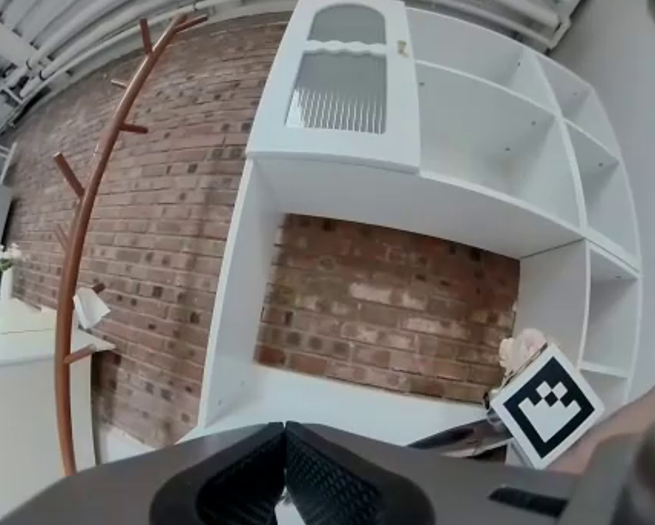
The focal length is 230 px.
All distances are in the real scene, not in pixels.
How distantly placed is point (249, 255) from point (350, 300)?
332mm

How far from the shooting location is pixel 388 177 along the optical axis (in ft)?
1.373

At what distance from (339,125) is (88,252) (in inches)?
43.91

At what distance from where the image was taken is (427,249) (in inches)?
27.35

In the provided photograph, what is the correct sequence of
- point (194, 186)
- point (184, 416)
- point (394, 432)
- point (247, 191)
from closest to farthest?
point (247, 191), point (394, 432), point (184, 416), point (194, 186)

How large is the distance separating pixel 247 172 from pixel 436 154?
56.4 cm

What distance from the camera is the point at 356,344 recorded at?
2.094 ft

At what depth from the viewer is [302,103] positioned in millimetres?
425

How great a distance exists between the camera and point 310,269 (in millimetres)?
682

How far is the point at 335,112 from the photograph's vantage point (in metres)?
0.416

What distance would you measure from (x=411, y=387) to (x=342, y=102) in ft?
2.366

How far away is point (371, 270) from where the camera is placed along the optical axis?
2.236ft

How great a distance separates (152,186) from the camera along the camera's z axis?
75.8 cm

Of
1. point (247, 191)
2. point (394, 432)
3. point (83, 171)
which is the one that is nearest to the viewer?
point (247, 191)

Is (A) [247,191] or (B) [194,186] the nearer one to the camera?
(A) [247,191]

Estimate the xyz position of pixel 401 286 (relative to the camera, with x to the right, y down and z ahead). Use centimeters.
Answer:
(21.3, 6.5, 67.3)

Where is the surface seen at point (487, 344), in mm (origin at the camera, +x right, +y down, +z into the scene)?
(500, 229, 639)

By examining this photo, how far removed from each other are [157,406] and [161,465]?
878mm

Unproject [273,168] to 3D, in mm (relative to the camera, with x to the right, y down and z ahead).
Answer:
(-99, -187, 440)

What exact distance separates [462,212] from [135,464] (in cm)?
58.1

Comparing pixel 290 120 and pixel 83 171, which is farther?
pixel 83 171

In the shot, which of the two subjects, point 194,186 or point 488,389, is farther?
point 194,186

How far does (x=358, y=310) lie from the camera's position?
65.8 centimetres
